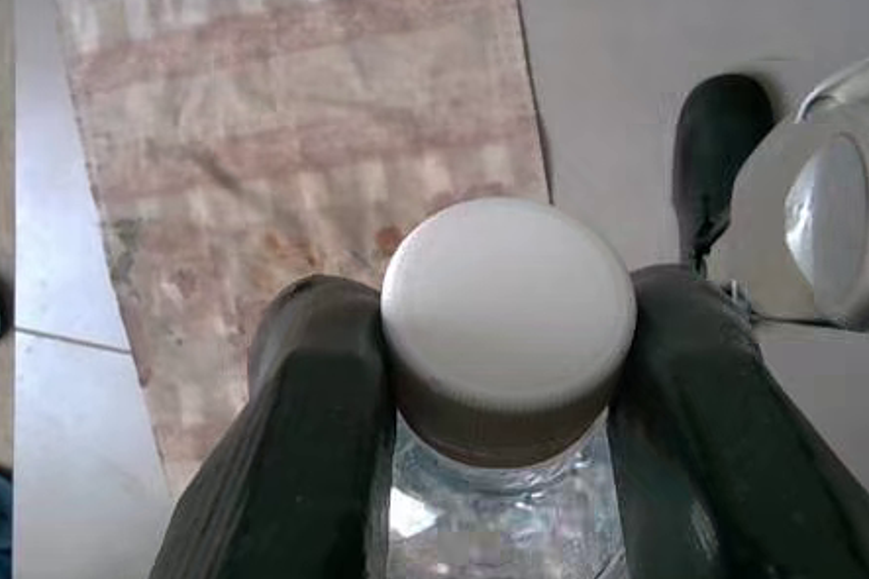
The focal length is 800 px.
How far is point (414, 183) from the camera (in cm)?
66.7
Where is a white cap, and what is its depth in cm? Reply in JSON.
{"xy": [505, 301], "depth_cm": 8.1}
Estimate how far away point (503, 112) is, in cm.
64.0
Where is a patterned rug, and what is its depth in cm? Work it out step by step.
Pixel: (281, 63)
Endpoints: (90, 184), (530, 91)
Apparent size = √((530 - 90)² + (184 - 91)²) = 450 px
Physical size ≈ 40.6 cm
Distance = focal length · physical size / apparent size = 800 · 40.6 / 450 = 72.2 cm
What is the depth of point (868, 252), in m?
0.25
